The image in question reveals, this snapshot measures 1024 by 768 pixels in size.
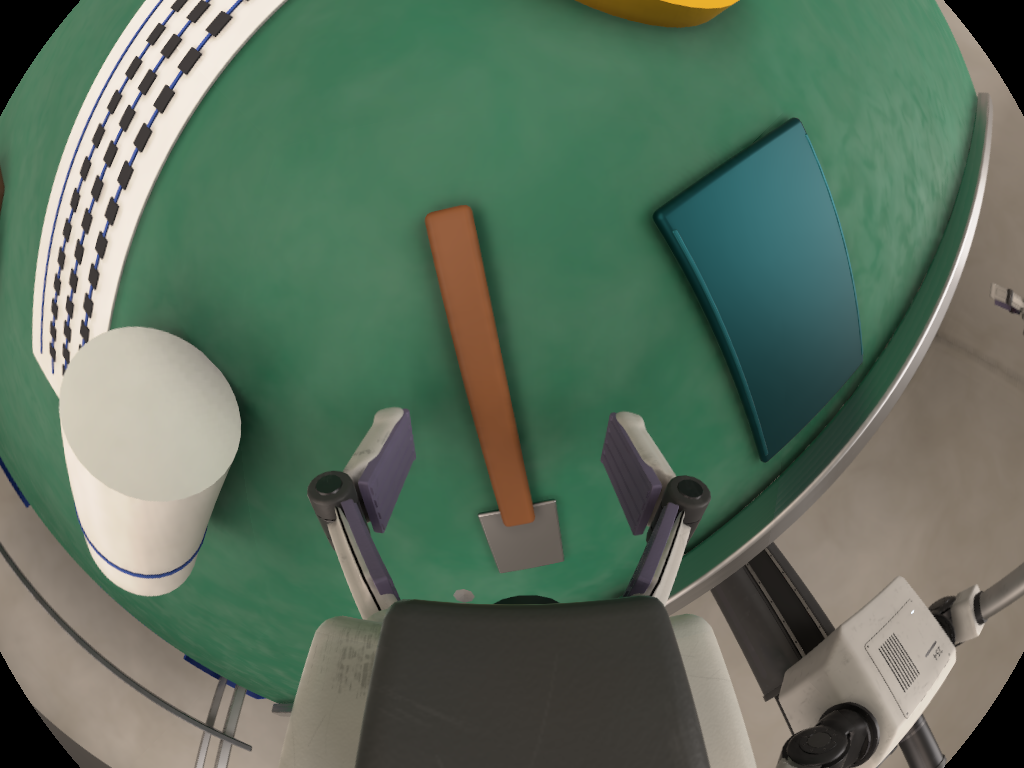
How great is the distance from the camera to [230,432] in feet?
0.40

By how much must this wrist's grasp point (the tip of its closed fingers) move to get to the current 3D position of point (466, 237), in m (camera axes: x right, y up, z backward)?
(-0.016, 0.077, 0.016)

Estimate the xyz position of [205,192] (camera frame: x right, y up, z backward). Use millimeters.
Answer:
(-142, 89, -99)

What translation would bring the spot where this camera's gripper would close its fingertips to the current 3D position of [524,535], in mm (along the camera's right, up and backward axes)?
(8, -65, -57)

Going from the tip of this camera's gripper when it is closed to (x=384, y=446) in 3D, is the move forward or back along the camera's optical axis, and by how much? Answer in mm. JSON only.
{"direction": "back", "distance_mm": 25}

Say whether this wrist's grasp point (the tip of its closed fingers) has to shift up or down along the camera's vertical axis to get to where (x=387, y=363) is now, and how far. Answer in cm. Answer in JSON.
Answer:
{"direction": "up", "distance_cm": 3.2}

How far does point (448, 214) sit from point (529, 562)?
0.20m

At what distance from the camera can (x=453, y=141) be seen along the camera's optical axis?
0.11 metres

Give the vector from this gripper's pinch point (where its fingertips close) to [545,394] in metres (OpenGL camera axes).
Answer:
(0.016, 0.019, -0.023)

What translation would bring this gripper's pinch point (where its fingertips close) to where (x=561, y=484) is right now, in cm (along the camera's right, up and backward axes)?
(2.8, -3.1, -4.6)

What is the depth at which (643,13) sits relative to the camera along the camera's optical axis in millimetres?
79

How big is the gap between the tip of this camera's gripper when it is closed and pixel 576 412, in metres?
0.04

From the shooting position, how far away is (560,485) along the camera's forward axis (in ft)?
0.59

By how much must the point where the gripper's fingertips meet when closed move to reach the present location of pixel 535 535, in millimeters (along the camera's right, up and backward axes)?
(15, -66, -57)

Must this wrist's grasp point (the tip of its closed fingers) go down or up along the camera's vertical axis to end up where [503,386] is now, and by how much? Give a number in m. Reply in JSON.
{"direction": "up", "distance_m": 0.022}

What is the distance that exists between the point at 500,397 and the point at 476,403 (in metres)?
0.01

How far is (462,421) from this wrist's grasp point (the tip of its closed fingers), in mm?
33

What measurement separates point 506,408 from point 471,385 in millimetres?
18

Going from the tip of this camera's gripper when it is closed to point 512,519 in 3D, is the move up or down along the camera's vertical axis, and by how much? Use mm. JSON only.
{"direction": "down", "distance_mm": 49}

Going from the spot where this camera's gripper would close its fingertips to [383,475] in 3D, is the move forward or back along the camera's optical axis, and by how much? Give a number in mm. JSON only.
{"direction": "back", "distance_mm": 30}
